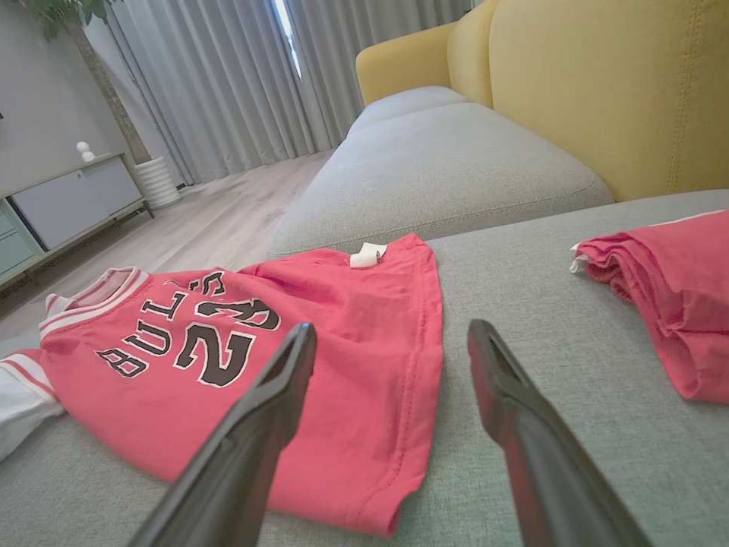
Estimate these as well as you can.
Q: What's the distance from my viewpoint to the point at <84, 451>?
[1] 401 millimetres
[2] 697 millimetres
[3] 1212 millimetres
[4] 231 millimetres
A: 4
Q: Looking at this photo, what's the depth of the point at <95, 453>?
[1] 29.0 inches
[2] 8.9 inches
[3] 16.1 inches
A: 2
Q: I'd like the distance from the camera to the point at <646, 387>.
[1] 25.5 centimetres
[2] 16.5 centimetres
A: 2
